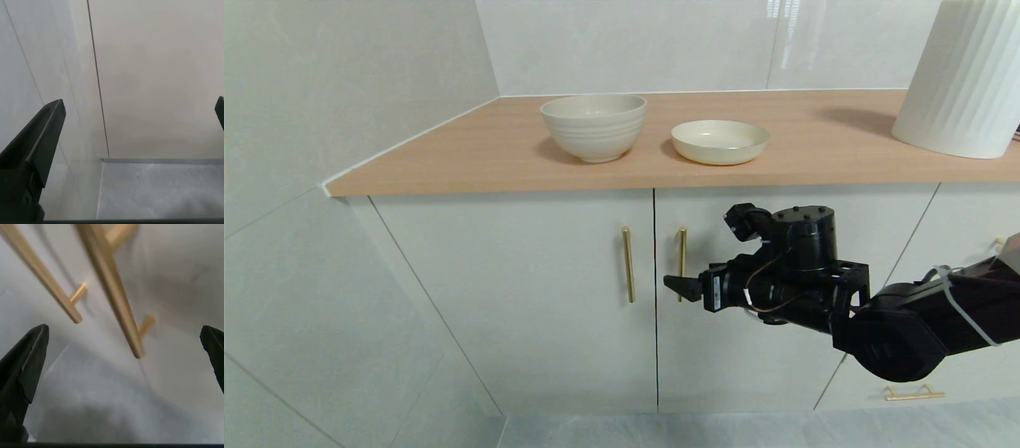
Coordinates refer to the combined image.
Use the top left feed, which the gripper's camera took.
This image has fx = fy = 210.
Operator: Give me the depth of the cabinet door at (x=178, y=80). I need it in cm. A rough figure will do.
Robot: 47 centimeters
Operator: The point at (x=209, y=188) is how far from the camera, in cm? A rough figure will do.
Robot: 73 centimeters
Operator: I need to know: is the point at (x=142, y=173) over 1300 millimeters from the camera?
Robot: No
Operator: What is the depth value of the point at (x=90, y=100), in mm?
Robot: 530 millimeters
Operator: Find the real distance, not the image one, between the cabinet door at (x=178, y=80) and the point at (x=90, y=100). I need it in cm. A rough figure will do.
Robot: 22 centimeters
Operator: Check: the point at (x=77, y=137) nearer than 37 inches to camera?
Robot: Yes
